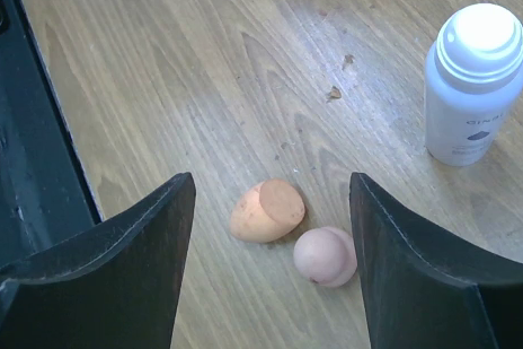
Q1. If a flashlight at the peach egg-shaped sponge at (x=271, y=208) were aimed straight at the white bottle at (x=477, y=61), which way across the photo would its beam point, right or left?
A1. Right

Q2. Counting pixel rows from the top of the image, which of the white bottle at (x=477, y=61) or the peach egg-shaped sponge at (x=271, y=208) has the higher row index?
A2. The peach egg-shaped sponge

Q3. True or false: from the camera, it is false that the white bottle at (x=477, y=61) is left of the peach egg-shaped sponge at (x=271, y=208)?
A3. True

Q4. For which would a laser rangefinder at the camera measure a longer light flight time: the white bottle at (x=477, y=61) or the peach egg-shaped sponge at (x=271, y=208)?
A4. The peach egg-shaped sponge

